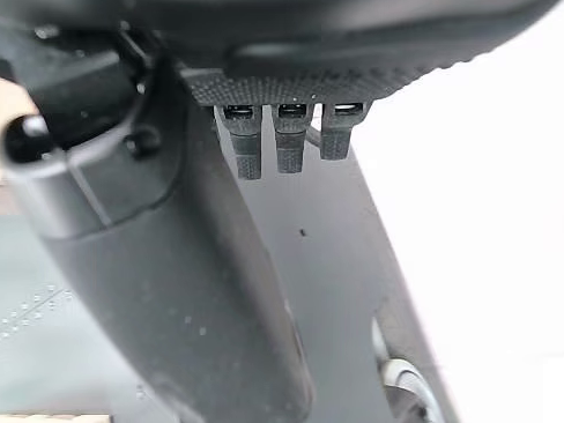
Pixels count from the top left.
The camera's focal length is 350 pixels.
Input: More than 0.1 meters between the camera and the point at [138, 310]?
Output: nope
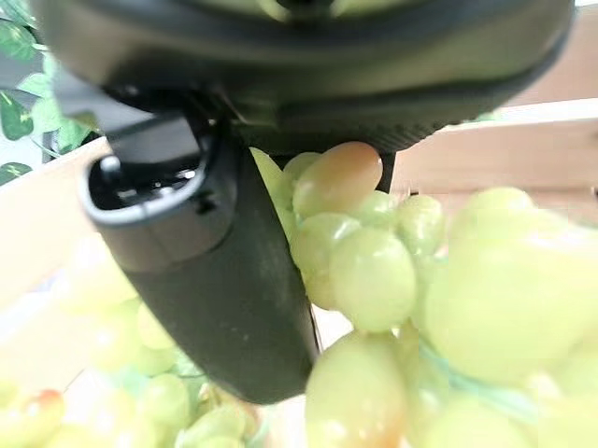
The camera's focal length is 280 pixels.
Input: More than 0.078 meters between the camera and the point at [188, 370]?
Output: yep
